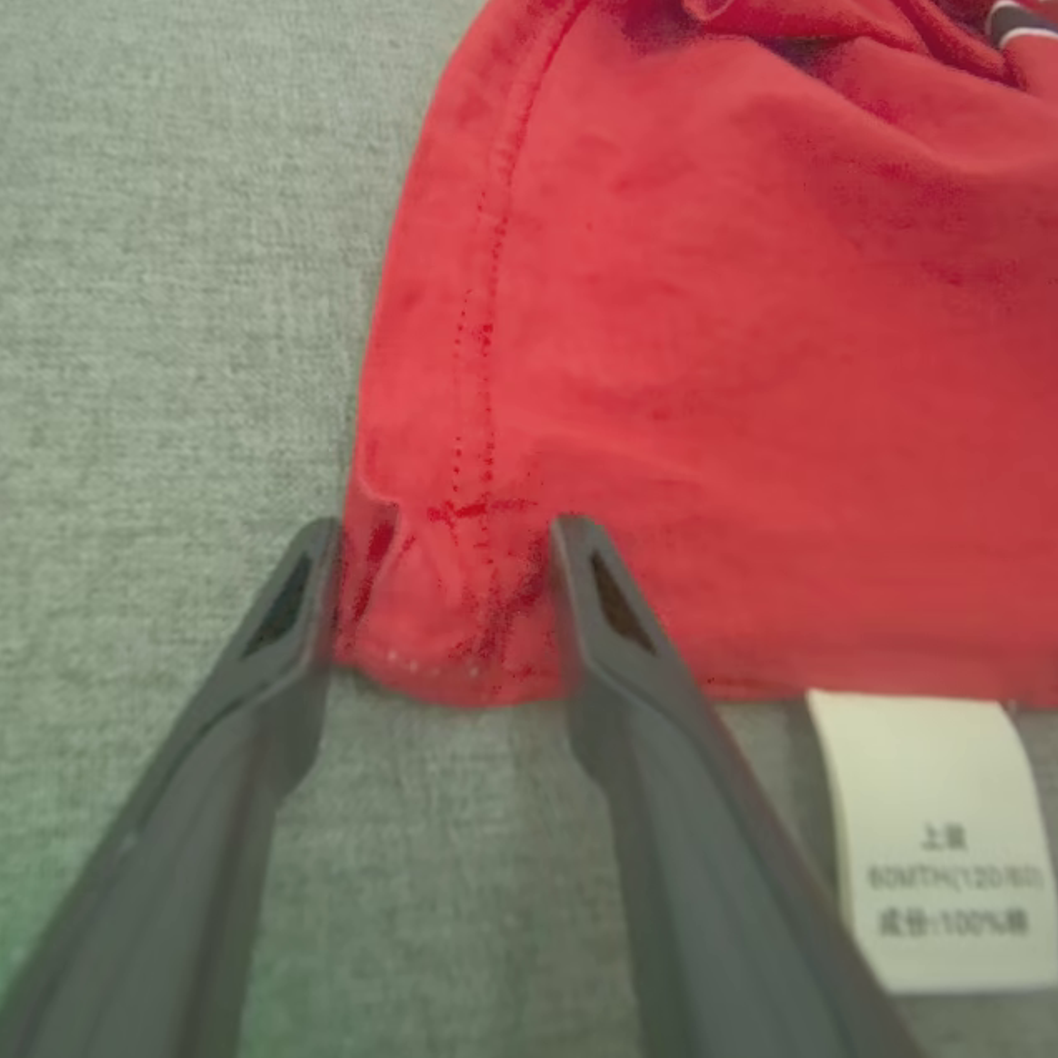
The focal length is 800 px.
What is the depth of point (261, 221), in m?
0.128
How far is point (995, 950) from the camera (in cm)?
9.1
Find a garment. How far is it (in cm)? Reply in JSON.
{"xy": [940, 288], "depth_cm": 14.6}
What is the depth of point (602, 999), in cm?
8.5
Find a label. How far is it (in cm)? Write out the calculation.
Pixel: (947, 902)
Edges: (917, 699), (963, 992)
Size in pixels = sqrt((963 - 917)^2 + (992 - 699)^2) = 297 px
True size ≈ 3.6 cm
Distance = focal length * true size / size in pixels = 800 * 3.6 / 297 = 9.7 cm
